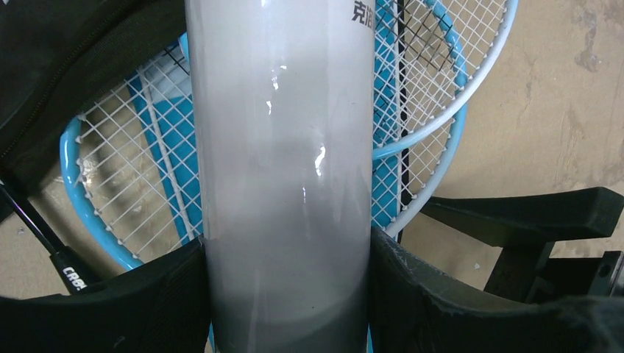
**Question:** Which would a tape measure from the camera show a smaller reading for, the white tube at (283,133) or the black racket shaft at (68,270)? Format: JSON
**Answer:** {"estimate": "the white tube"}

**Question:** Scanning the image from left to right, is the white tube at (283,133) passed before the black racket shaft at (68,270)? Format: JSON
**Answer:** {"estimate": "no"}

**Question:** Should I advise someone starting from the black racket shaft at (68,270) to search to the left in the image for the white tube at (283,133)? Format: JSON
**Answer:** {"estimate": "no"}

